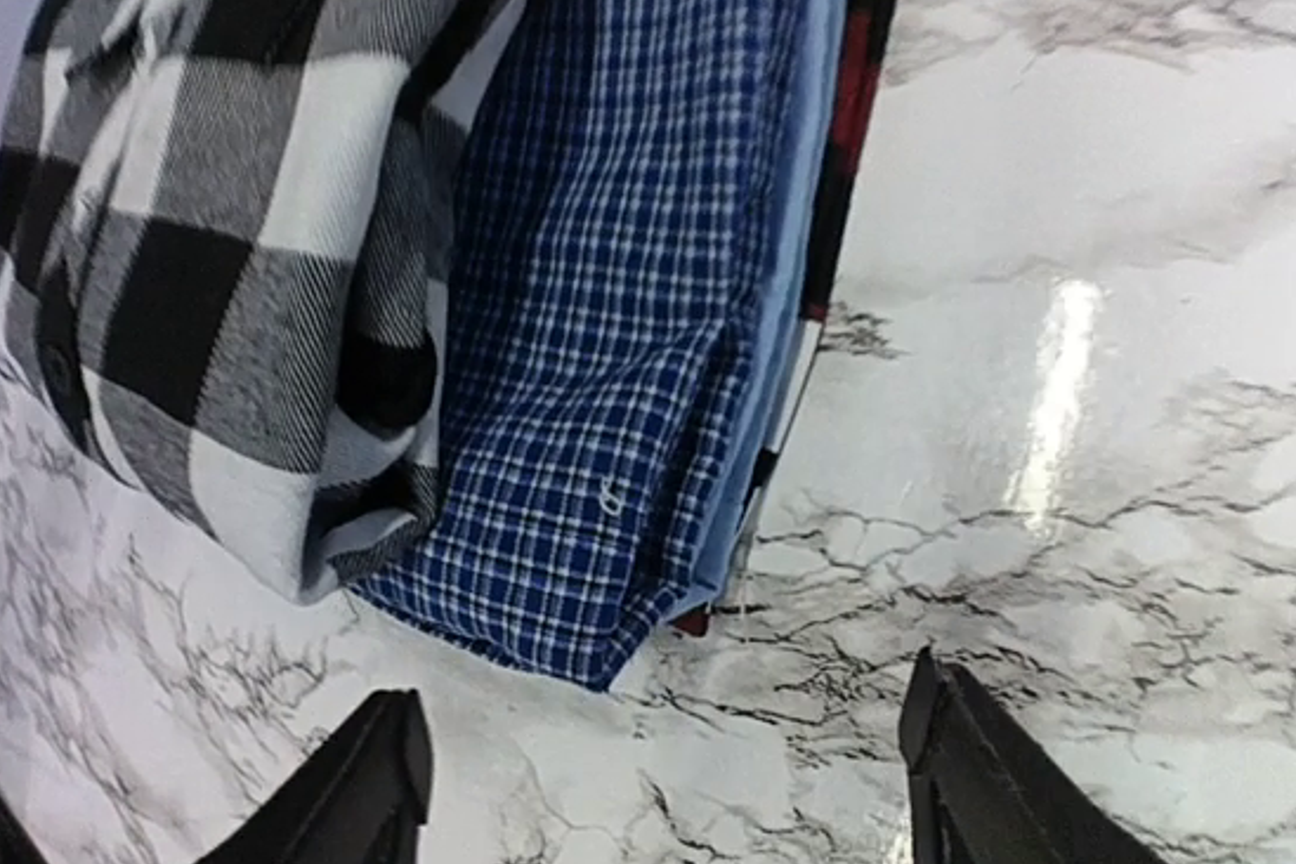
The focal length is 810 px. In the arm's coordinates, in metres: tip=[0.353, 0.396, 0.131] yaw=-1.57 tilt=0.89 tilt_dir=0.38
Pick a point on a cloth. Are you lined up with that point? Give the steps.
Cloth: at (624, 156)
Spot straight below the gripper: (828, 666)
Gap right in the picture ≈ -0.021 m
Gap up in the picture ≈ 0.109 m
Picture right, in the arm's axes = (cos(yaw), sin(yaw)) = (cos(-1.57), sin(-1.57)) = (0.001, -1.000)
Picture up, in the arm's axes = (-sin(yaw), cos(yaw)) = (1.000, 0.001)
Move = gap right · picture right + gap up · picture up = -0.021 · (0.001, -1.000) + 0.109 · (1.000, 0.001) = (0.109, 0.021) m
Goal = tip + move = (0.353, 0.396) + (0.109, 0.021) = (0.462, 0.417) m
Distance to move = √(0.109² + 0.021²) = 0.111 m
Lined up (within 0.02 m)? 0.111 ≥ 0.02, so no
